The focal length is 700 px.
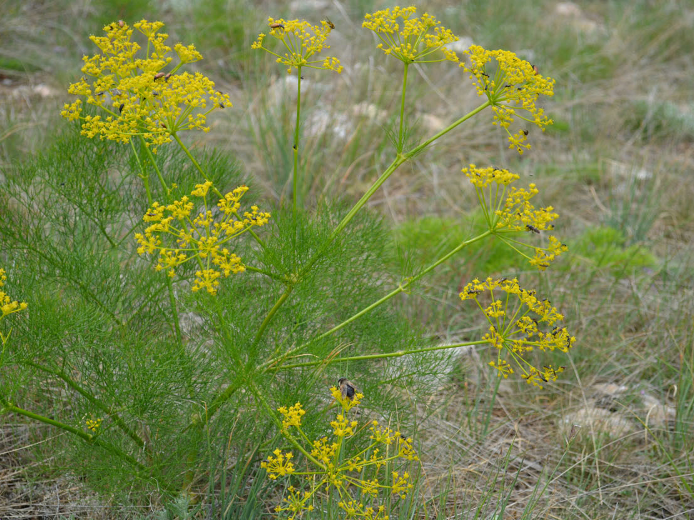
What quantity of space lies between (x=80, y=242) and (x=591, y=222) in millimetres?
3366

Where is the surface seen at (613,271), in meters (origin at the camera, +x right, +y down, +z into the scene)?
(1.43, 0.06, 3.74)

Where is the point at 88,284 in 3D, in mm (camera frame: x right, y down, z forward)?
(-771, 72, 2085)

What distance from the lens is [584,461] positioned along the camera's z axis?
2584mm

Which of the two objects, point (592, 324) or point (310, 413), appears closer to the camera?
point (310, 413)

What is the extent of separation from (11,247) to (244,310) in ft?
2.51

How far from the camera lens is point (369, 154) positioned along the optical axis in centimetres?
432

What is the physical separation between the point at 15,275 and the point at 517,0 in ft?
22.7

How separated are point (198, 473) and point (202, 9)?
16.6 ft

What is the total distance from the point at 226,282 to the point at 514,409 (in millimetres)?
1564

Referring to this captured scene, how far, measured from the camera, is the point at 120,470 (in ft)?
6.49

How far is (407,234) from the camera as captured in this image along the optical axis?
11.8ft

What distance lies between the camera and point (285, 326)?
2.21 meters

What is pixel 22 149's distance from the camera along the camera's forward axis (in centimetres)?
367

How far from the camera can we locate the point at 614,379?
127 inches

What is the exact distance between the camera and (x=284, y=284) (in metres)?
1.89

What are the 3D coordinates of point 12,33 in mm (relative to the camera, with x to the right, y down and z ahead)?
(-2643, -1791, 5503)

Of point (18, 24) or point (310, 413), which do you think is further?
point (18, 24)

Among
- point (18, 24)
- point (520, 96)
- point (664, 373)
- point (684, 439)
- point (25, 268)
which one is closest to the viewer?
point (520, 96)

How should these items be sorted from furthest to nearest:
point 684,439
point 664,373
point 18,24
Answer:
point 18,24
point 664,373
point 684,439

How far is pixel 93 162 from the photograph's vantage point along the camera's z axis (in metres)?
2.29

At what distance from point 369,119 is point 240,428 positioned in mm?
2991

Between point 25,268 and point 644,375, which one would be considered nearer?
point 25,268
